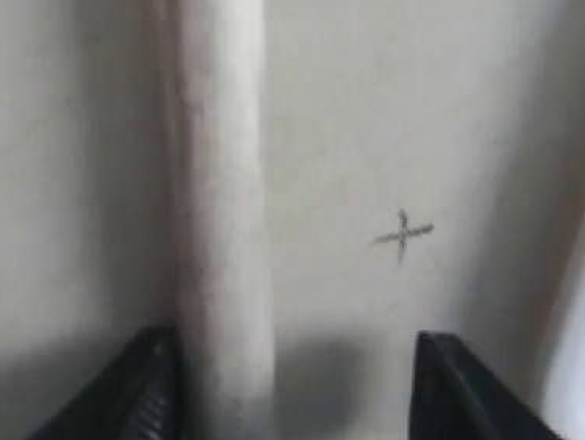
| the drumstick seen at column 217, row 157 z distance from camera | 96 millimetres |
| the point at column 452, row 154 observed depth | 108 millimetres |
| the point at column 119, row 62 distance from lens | 95 millimetres |
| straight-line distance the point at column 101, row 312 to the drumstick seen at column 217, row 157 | 31 millimetres |
